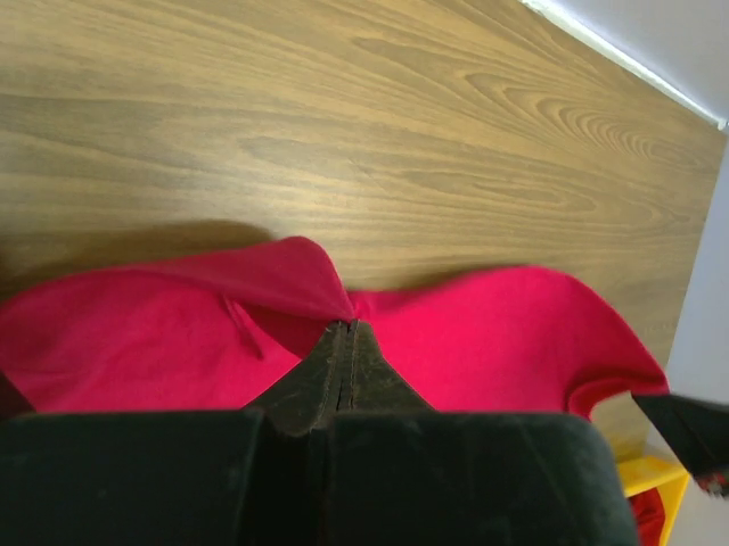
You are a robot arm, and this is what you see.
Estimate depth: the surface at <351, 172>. about 28.0cm
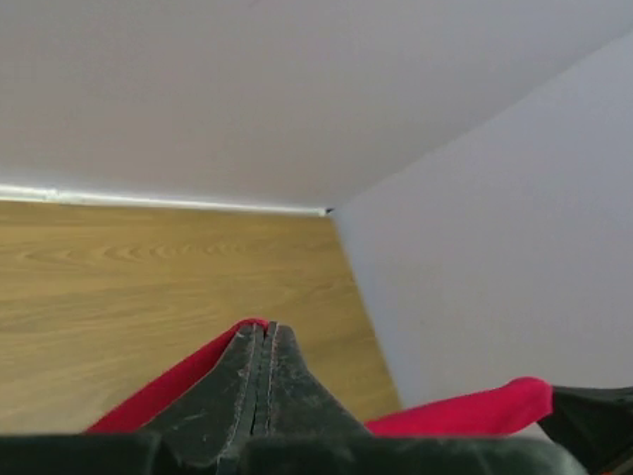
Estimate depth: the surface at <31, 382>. about 50.5cm
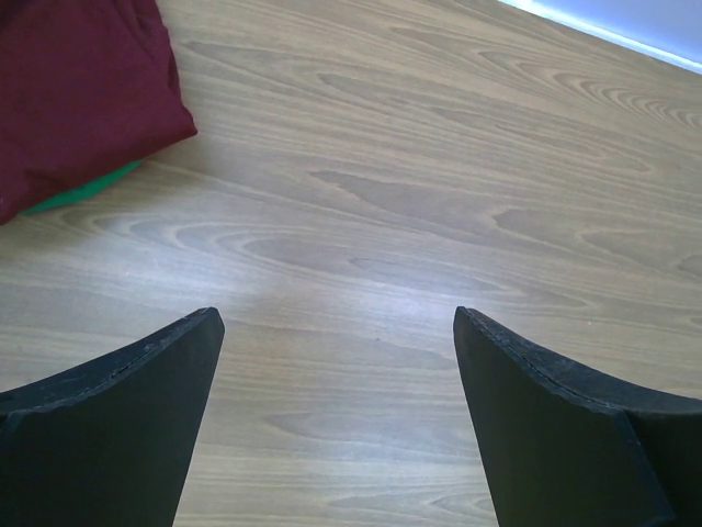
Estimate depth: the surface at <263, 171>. about 38.2cm
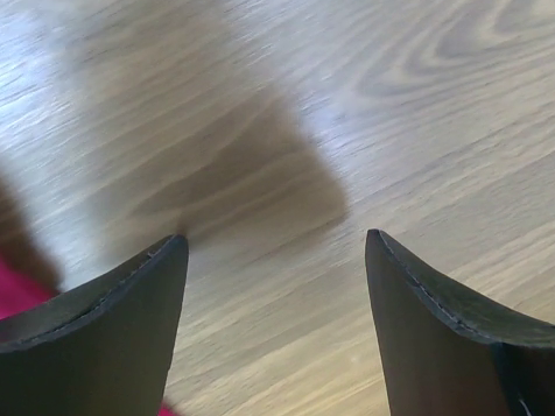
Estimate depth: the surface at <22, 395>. about 6.2cm
